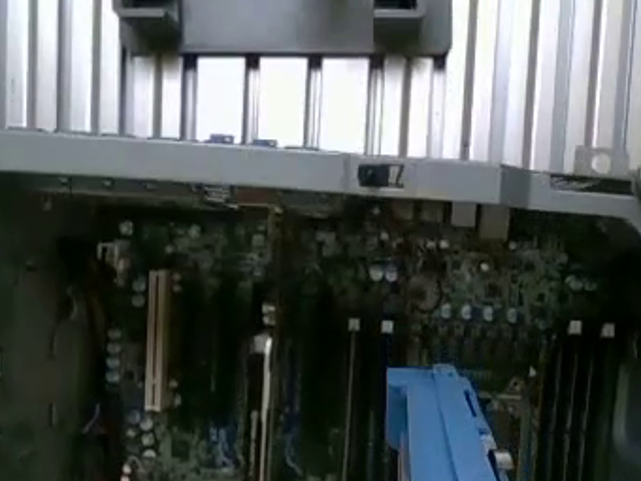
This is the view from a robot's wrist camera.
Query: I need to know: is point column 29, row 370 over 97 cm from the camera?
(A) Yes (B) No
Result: B
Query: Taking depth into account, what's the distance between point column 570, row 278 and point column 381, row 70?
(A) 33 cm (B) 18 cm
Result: B
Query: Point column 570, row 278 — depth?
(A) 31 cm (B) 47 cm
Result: B
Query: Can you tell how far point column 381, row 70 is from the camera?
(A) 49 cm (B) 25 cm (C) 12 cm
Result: A
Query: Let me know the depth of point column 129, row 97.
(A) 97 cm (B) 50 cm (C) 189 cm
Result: B
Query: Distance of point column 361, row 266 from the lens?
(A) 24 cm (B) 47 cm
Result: B
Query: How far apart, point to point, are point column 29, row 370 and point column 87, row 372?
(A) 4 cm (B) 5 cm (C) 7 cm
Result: C
